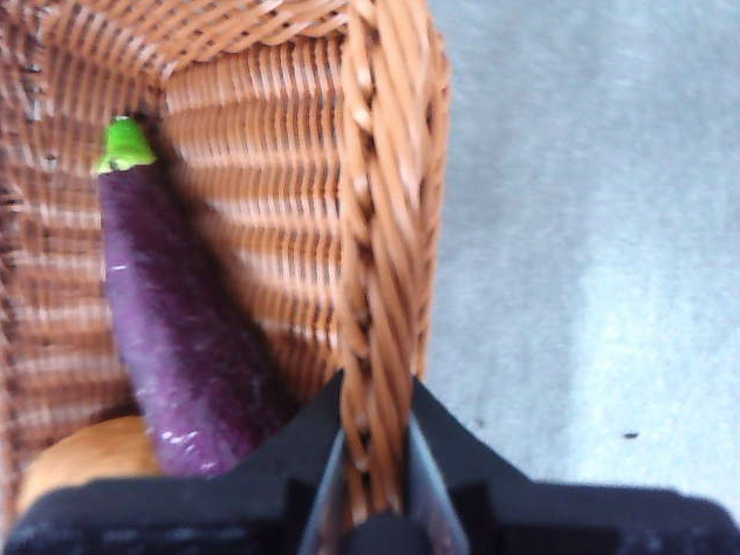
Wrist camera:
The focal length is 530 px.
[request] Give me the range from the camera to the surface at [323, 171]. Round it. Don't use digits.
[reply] Seven inches.
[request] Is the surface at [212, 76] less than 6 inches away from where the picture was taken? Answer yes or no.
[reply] No.
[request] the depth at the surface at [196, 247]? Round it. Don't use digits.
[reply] Seven inches.
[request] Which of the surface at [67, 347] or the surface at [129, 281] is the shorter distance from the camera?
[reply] The surface at [129, 281].
